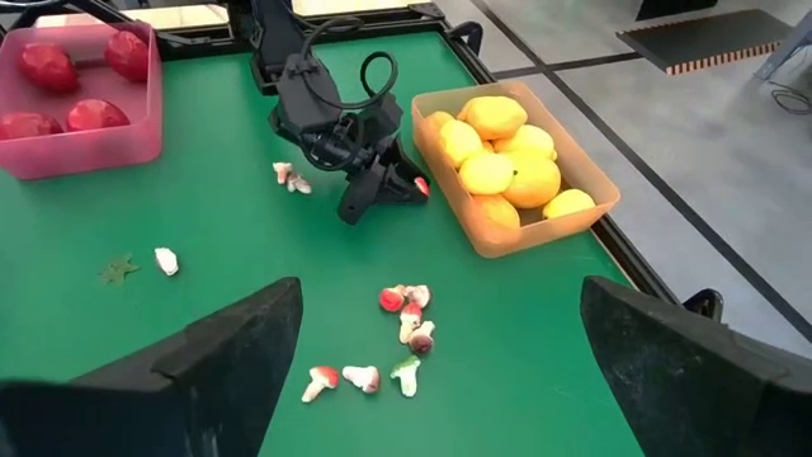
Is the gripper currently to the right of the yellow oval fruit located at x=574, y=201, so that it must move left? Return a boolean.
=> False
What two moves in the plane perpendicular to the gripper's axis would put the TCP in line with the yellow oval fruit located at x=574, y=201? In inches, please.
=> Right 7.7in, down 3.6in.
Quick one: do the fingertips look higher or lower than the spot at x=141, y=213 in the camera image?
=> Lower.
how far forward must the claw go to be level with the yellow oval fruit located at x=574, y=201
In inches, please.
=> Approximately 15.4in.
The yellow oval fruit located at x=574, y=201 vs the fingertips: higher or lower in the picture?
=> Higher.
